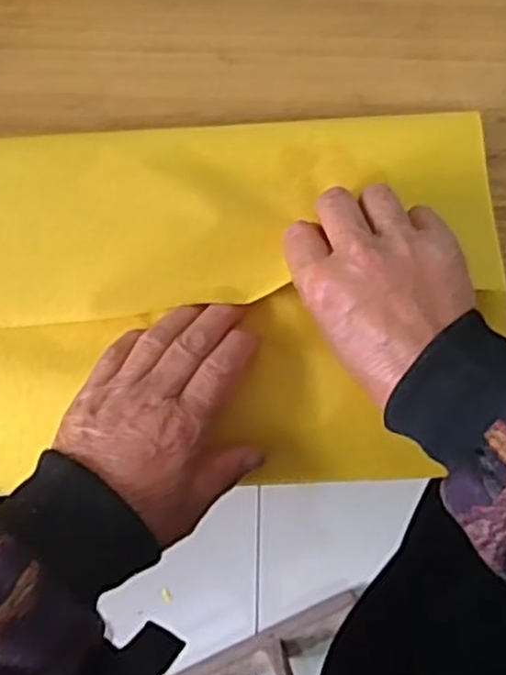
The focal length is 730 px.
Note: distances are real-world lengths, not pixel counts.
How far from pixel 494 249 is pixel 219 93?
18.6cm

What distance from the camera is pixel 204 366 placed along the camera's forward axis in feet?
1.213

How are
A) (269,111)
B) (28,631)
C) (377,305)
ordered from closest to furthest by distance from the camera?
1. (28,631)
2. (377,305)
3. (269,111)

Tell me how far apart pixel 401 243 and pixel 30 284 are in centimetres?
20.4

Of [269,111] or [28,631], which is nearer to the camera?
[28,631]

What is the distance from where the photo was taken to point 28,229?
40.3 cm

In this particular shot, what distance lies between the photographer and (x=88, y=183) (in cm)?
40.3

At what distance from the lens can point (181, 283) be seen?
15.94 inches

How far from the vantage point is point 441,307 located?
0.337 m

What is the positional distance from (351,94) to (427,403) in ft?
0.672

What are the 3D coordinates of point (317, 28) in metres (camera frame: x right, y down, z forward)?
(0.040, -0.194, 0.437)

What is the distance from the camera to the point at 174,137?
40.5 centimetres

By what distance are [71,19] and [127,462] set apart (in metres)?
0.287

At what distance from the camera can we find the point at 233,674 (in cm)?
79.0

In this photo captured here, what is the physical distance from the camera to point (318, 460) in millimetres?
397

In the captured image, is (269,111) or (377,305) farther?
(269,111)

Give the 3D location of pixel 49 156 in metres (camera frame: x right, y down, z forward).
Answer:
(-0.117, -0.105, 0.402)

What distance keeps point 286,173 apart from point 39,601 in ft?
0.822

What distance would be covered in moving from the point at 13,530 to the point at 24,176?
0.198 m

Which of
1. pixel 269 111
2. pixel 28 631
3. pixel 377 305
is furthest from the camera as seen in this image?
pixel 269 111

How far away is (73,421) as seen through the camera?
364mm

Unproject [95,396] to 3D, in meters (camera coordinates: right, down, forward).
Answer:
(-0.079, 0.028, 0.367)
